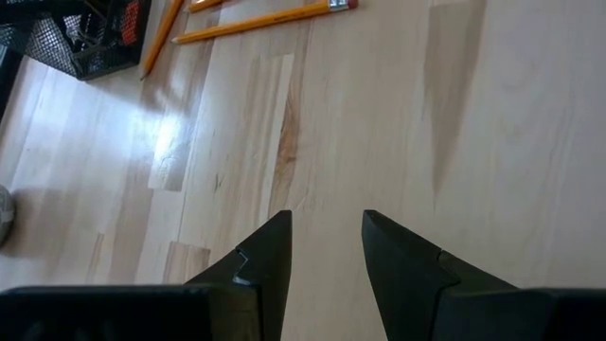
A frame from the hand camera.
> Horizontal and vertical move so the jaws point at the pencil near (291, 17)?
You'd go 21 millimeters to the left and 87 millimeters up.
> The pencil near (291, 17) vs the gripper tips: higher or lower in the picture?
The pencil near (291, 17) is higher in the picture.
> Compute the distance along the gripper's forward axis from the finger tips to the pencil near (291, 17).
About 162 millimeters, forward only.
